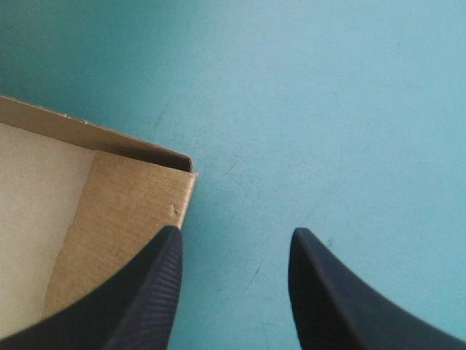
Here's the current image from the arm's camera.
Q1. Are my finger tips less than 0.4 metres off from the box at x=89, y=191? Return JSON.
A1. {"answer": true}

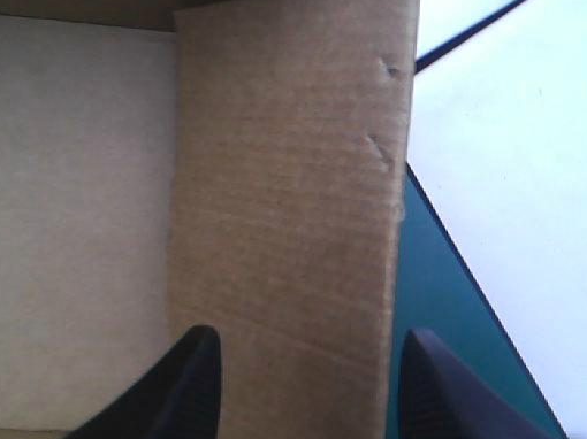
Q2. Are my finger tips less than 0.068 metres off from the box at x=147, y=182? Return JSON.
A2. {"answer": false}

